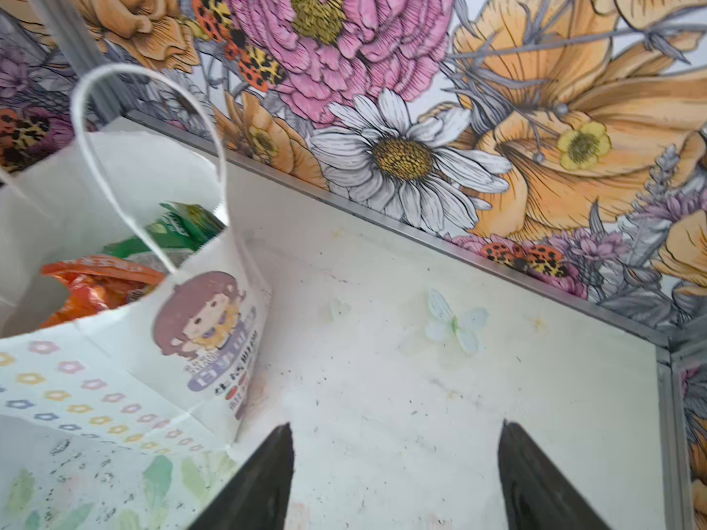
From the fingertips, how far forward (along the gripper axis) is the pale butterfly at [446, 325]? 14.2 inches.
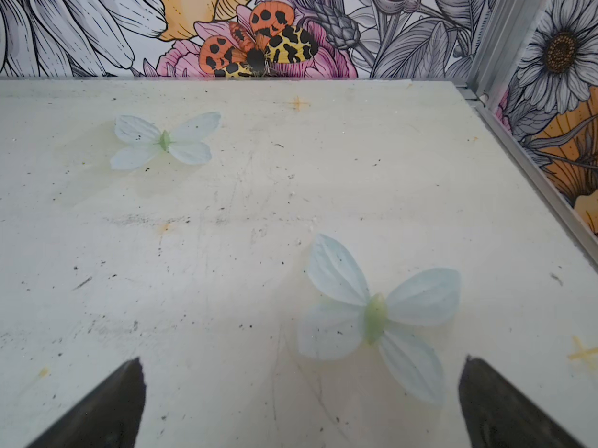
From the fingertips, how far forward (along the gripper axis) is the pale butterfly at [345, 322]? 3.2 inches.
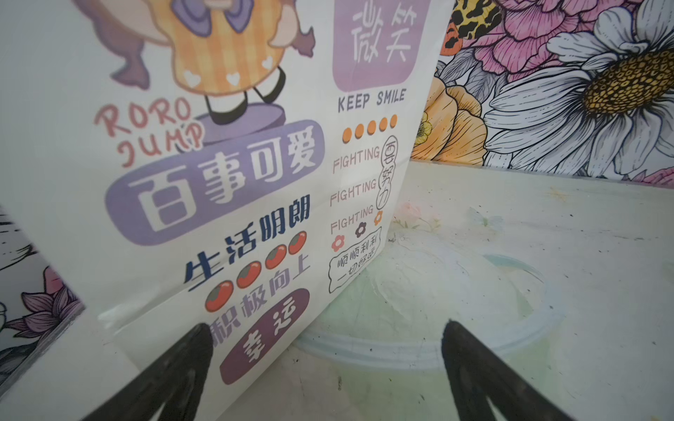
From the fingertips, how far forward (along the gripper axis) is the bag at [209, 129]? 0.9 inches.
